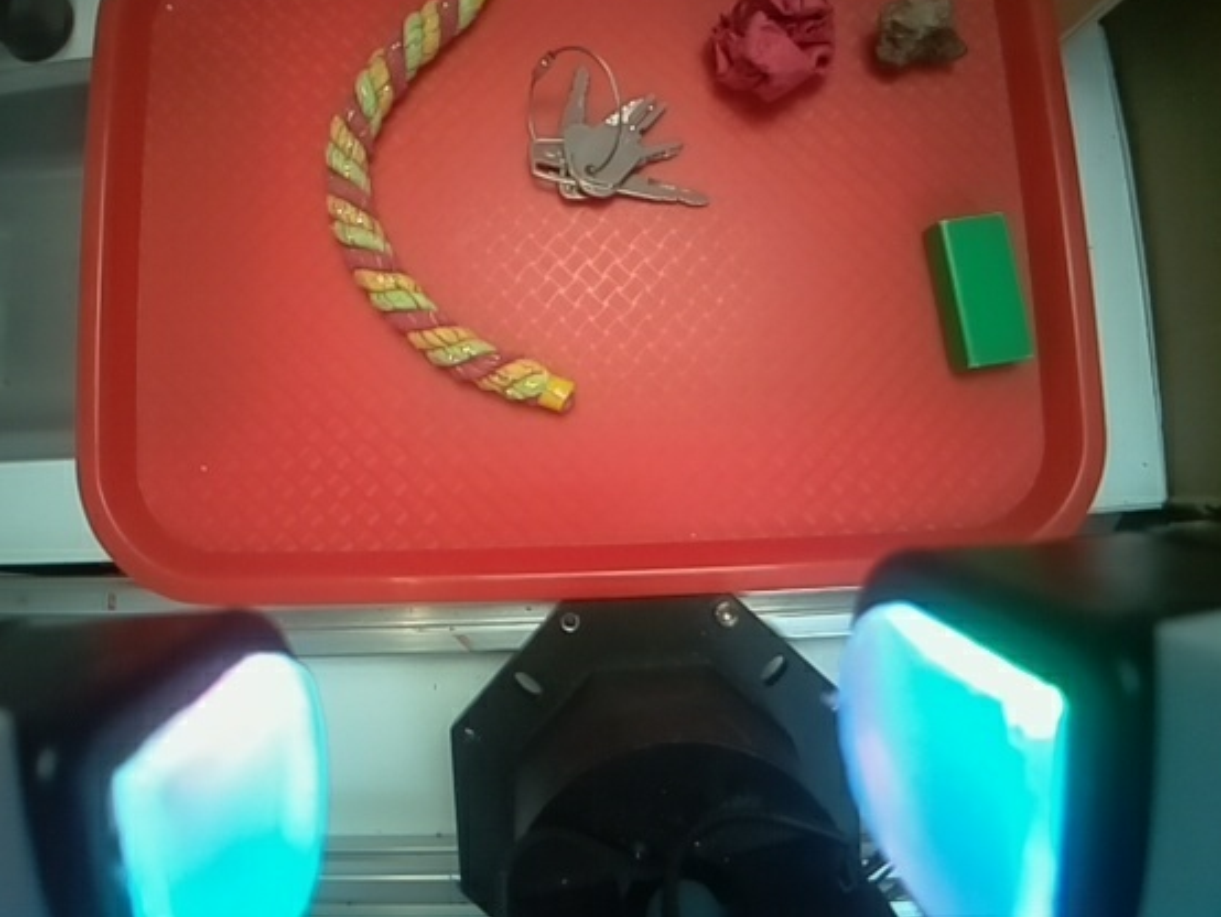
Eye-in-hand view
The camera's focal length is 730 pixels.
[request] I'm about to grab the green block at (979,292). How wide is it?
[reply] 3.4 centimeters.
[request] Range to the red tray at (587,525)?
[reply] 29.1 centimeters.
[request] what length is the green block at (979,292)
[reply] 6.1 centimeters.
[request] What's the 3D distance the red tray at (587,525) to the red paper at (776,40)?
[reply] 20.1 centimeters.
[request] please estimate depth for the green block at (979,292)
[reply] 28.8 centimeters.
